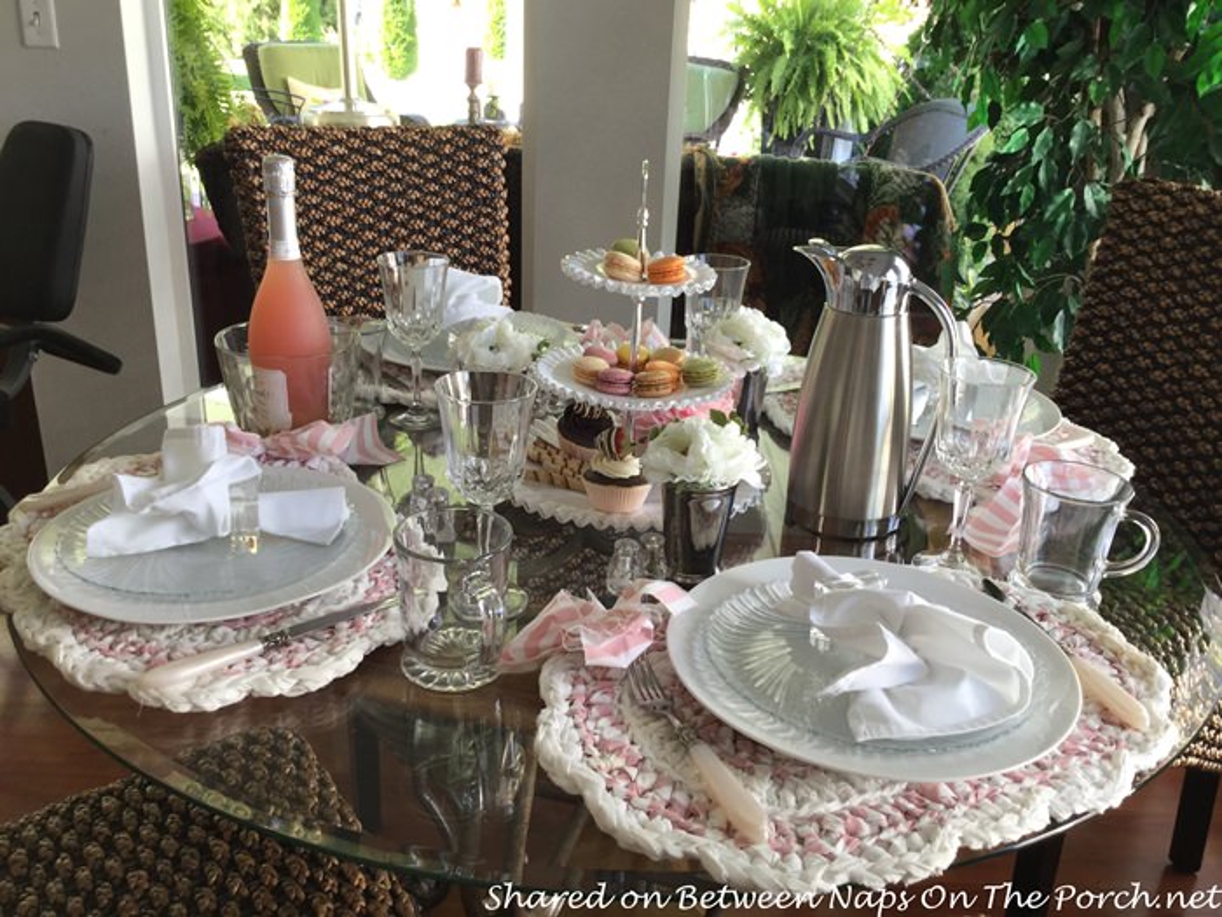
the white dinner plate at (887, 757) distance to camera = 1.13 m.
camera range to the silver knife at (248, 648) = 1.24 m.
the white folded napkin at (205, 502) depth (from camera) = 1.37 m.
